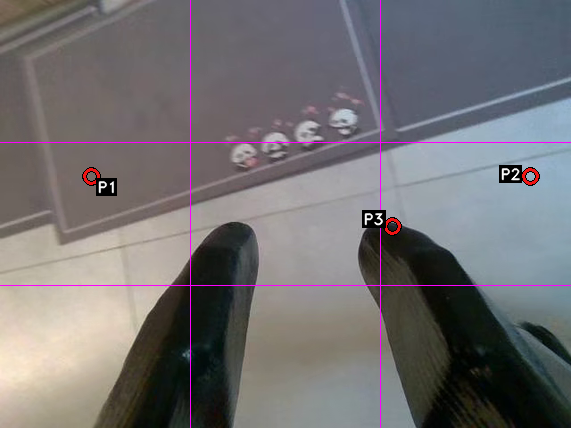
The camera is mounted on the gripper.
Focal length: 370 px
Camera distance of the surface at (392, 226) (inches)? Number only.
3.8
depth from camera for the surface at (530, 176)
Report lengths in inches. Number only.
22.0
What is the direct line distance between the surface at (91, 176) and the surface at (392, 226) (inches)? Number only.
32.4
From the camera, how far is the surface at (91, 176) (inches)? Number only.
30.7
